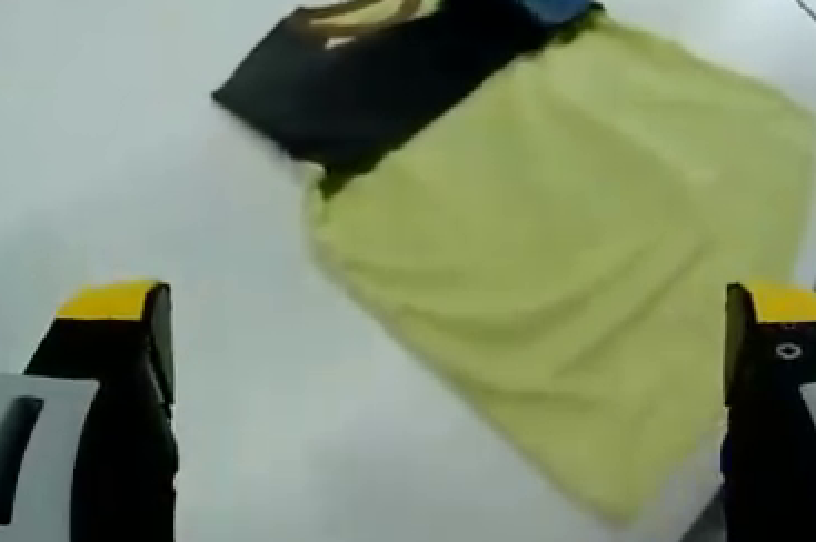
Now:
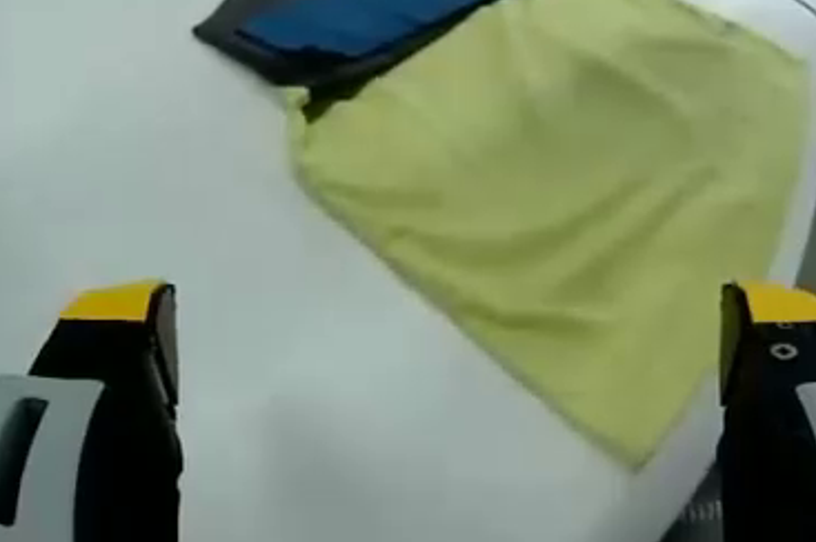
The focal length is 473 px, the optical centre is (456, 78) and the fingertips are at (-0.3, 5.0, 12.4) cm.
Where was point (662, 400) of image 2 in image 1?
[653, 465]
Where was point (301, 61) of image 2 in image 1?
[318, 131]
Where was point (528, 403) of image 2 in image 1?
[526, 472]
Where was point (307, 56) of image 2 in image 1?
[324, 126]
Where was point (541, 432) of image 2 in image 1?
[537, 494]
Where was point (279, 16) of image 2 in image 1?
[295, 81]
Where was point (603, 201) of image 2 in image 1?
[608, 273]
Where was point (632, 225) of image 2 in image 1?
[636, 297]
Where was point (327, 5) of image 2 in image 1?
[344, 69]
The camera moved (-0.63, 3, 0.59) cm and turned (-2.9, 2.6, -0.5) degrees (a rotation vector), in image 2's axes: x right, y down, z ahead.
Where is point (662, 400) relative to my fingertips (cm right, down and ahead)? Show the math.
Match in image 1: (653, 465)
Lens distortion: too large to triangulate
Depth by eye ~ 14.1 cm
Right of the camera ~ 8.1 cm
Down from the camera ~ 12.7 cm
Offset = (right, down, depth) - fingertips = (8.1, 12.7, 14.1) - (-0.3, 5.0, 12.4) = (8.4, 7.7, 1.7) cm
Between the fingers? no
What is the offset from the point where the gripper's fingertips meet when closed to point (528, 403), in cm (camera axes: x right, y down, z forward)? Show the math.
Match in image 1: (526, 472)
Lens distortion: too large to triangulate
Depth by eye ~ 14.5 cm
Right of the camera ~ 2.7 cm
Down from the camera ~ 12.2 cm
Offset = (right, down, depth) - fingertips = (2.7, 12.2, 14.5) - (-0.3, 5.0, 12.4) = (3.0, 7.2, 2.1) cm
Between the fingers? no
